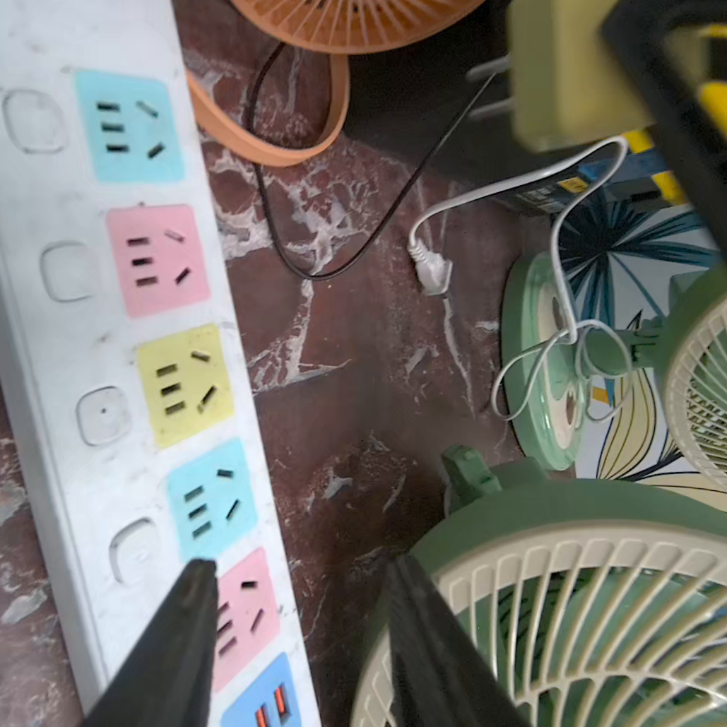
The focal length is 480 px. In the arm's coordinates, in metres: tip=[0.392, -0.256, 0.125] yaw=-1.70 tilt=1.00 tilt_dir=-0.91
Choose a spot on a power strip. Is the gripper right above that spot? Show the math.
Power strip: pixel (40, 10)
Going straight down, the gripper lands at: (114, 514)
Offset right in the image ≈ -0.035 m
Offset up in the image ≈ 0.140 m
Image right, in the arm's axes = (cos(yaw), sin(yaw)) = (cos(-1.70), sin(-1.70)) = (-0.129, -0.992)
Image up, in the arm's axes = (-sin(yaw), cos(yaw)) = (0.992, -0.129)
Move = offset right · image right + offset up · image up = -0.035 · (-0.129, -0.992) + 0.140 · (0.992, -0.129) = (0.143, 0.017) m
Goal = tip + move = (0.392, -0.256) + (0.143, 0.017) = (0.535, -0.239) m
Length of the move = √(0.143² + 0.017²) = 0.144 m
Lined up (within 0.02 m)? 0.144 ≥ 0.02, so no
